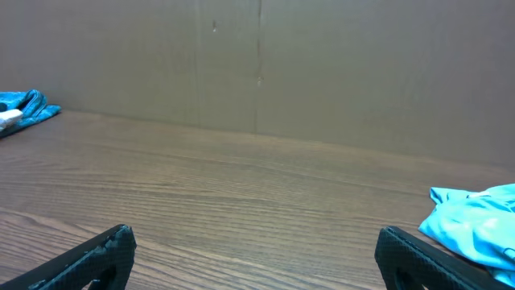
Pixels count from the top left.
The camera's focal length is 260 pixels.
To grasp the blue fabric at <469, 222>, the jaws have to slide right.
Measured along the approach axis, the fingertips are short of the blue fabric at <469, 222> by 0.19 m.
